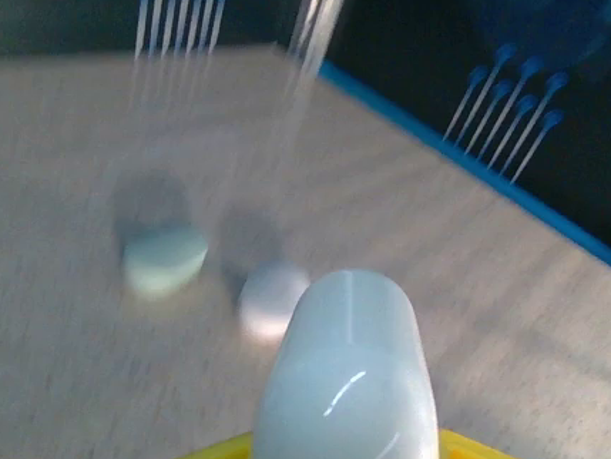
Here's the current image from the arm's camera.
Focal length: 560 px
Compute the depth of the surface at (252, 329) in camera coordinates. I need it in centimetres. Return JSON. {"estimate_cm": 36.0}
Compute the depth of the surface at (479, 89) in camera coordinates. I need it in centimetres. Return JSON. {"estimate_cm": 71.1}
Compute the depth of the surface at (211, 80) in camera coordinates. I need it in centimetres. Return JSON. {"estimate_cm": 66.2}
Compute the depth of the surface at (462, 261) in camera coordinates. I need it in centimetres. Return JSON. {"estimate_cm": 51.3}
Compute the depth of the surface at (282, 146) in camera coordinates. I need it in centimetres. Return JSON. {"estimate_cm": 58.6}
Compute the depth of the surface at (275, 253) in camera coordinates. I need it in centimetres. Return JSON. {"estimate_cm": 44.0}
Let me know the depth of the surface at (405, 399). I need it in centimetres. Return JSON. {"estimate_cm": 5.9}
